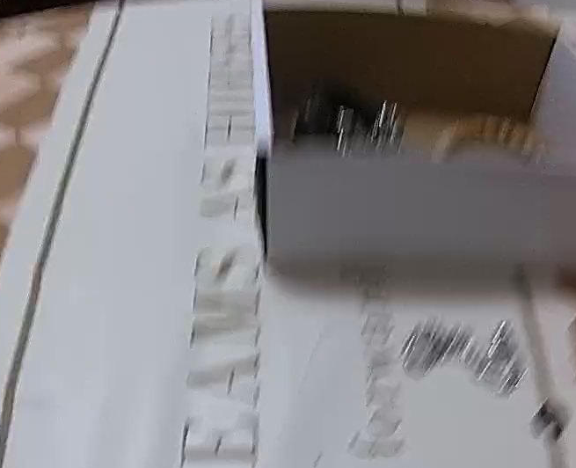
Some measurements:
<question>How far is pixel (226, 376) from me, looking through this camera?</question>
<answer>8.1in.</answer>
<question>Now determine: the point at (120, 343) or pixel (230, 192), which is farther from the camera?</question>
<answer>Pixel (230, 192).</answer>
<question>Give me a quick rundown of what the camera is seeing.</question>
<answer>A blurry view of an open-topped box, whitish outside and brown inside, with some dark, shiny and tan items in it. It sits on a white surface printed with large sideways lettering and dark lines. A few shiny silvery pieces and a small dark one lie on the surface at the lower right, and a brown and cream pattern shows at the top left.</answer>
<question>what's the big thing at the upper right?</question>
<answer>an open box, whitish outside and brown inside</answer>
